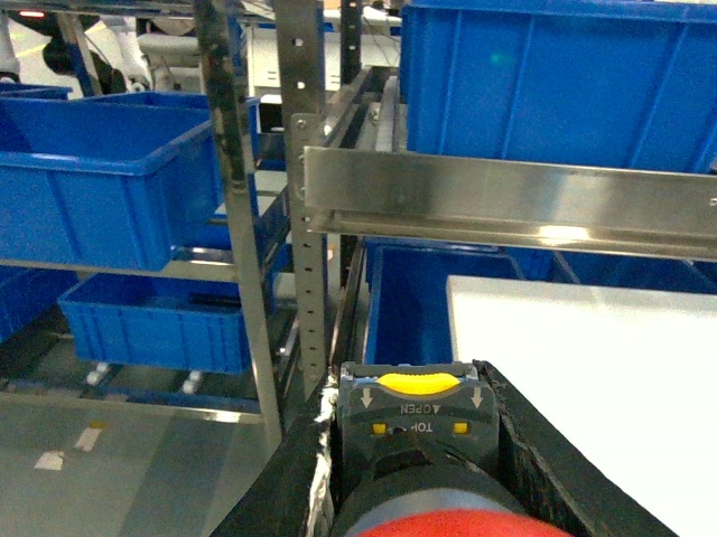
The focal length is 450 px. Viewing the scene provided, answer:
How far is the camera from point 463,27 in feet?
1.414

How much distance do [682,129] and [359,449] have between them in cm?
55.8

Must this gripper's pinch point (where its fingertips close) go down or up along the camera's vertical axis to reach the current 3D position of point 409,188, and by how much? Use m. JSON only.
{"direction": "up", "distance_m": 0.125}

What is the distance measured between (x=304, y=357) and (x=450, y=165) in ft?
1.836

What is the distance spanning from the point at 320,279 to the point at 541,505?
0.731 metres

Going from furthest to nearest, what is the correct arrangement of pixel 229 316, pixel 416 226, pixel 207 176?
pixel 229 316 > pixel 207 176 > pixel 416 226

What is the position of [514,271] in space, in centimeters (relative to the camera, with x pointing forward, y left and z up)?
(113.2, -36.7, 2.0)

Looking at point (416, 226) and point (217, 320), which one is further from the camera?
point (217, 320)

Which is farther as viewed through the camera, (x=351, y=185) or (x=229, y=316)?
(x=229, y=316)

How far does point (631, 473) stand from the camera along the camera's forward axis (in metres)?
0.405

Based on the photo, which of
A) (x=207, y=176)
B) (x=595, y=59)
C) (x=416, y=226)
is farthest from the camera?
(x=207, y=176)

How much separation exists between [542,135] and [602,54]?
9.1cm

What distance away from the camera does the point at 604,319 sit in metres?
0.575

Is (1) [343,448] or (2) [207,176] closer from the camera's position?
(1) [343,448]

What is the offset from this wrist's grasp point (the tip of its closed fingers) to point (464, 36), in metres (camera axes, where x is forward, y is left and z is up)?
(0.335, -0.084, 0.260)

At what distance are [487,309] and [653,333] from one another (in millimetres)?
204

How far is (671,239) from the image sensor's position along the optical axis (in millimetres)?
538

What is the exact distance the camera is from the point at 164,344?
1052 mm

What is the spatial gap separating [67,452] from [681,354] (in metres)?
1.394

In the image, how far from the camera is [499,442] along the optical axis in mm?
80

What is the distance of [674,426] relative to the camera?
44.8cm

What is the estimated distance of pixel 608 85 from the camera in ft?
1.495

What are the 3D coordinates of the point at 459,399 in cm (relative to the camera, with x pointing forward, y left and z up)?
(8.3, -1.7, -2.2)

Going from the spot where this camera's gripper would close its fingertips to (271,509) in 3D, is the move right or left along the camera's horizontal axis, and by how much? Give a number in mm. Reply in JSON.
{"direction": "left", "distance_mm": 22}

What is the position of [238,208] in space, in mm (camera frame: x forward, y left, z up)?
(666, 193, 105)

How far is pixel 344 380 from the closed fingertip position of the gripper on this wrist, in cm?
1.5

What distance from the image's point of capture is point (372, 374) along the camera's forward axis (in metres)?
0.086
